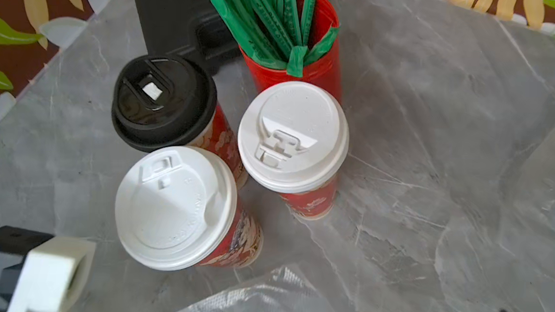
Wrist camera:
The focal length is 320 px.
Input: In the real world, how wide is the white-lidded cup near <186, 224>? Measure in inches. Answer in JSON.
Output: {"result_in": 3.5}
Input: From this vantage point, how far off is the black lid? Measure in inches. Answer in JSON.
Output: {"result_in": 10.4}
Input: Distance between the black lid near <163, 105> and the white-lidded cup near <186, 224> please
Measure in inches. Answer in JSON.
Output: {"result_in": 3.8}
